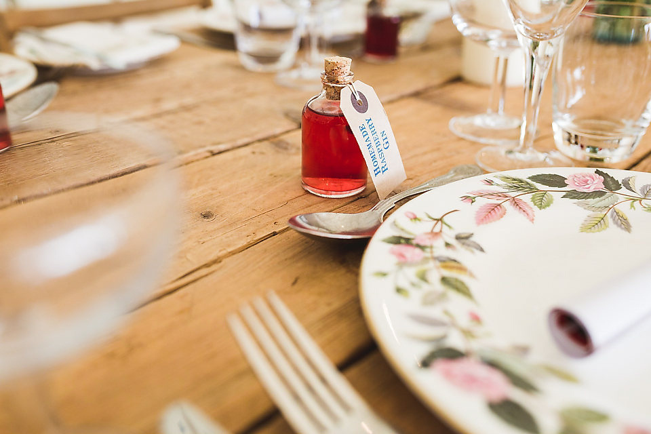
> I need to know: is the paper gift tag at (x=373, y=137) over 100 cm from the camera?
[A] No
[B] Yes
[A]
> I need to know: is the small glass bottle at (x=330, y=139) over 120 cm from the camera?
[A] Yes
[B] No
[B]
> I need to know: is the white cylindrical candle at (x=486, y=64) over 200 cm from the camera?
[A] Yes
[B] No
[B]
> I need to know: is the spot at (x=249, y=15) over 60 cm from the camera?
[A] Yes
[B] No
[A]
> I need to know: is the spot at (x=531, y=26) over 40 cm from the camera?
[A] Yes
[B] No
[A]
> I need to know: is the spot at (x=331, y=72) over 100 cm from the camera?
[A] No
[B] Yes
[A]
